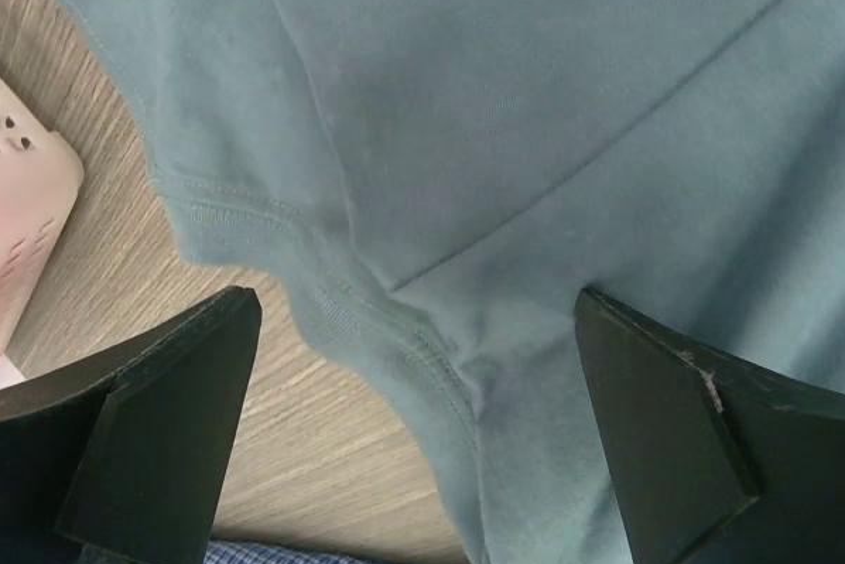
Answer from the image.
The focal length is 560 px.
For the fingertips, which is closer: the cloth at pixel 448,110 or the white basket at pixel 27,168?
the cloth

